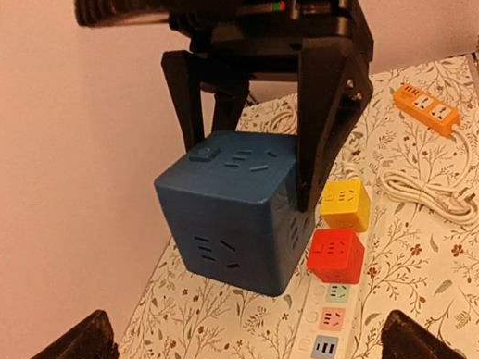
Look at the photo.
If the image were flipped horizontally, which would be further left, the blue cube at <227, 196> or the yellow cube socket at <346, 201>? the yellow cube socket
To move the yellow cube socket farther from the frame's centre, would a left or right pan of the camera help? left
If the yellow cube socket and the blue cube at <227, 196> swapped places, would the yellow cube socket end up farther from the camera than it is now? no
